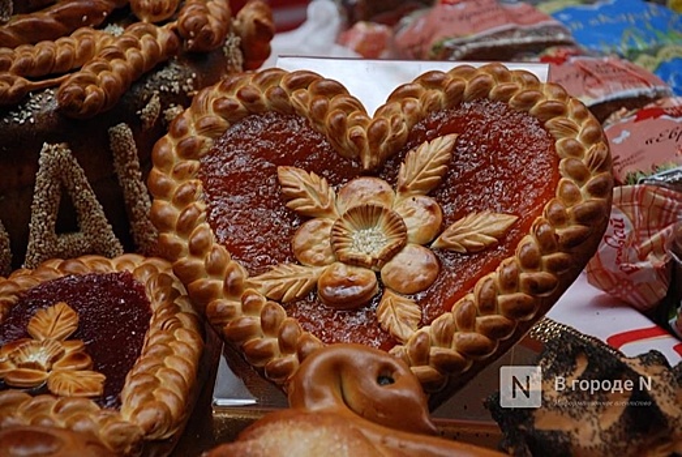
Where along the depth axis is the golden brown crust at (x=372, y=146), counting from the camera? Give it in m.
0.96 m
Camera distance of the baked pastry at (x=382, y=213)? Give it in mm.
945 mm
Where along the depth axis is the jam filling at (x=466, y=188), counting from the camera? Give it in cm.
95 cm
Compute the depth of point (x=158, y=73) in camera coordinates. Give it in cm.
109 cm
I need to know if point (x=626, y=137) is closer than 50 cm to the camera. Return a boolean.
false
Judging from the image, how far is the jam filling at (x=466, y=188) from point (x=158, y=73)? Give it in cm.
28 cm
